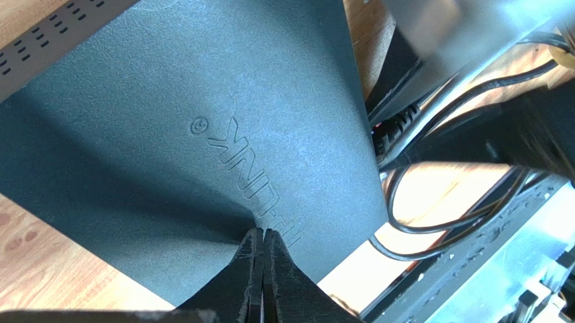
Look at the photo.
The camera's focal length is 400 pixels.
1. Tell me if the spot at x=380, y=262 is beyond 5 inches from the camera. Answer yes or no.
Yes.
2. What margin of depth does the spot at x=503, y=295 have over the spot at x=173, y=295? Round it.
22 inches.
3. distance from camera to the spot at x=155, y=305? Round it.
7 inches.
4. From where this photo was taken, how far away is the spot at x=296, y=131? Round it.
5 inches.
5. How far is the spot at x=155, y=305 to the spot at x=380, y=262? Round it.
7 inches.
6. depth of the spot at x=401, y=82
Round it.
6 inches.
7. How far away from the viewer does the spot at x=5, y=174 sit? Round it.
3 inches.
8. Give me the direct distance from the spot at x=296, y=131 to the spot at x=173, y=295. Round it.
3 inches.
